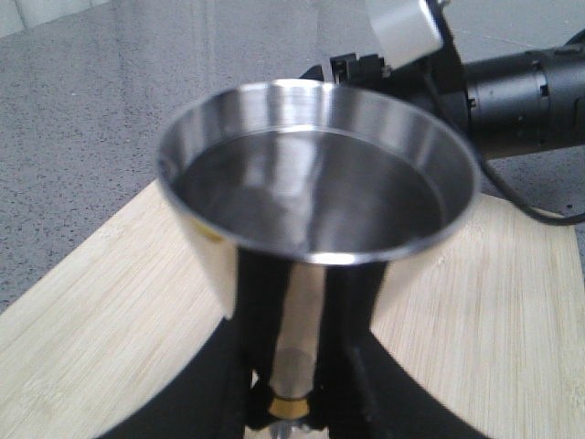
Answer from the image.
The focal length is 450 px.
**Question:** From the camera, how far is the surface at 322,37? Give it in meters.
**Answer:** That's 0.627 m.

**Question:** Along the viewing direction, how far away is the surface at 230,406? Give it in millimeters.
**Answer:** About 69 mm from the camera.

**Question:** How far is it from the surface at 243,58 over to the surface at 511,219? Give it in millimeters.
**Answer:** ~359 mm

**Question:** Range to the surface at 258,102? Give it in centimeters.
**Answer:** 9.2 cm, roughly.

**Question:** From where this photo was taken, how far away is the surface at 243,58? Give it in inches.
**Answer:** Depth: 21.3 in.

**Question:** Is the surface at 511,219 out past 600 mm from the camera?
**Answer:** no

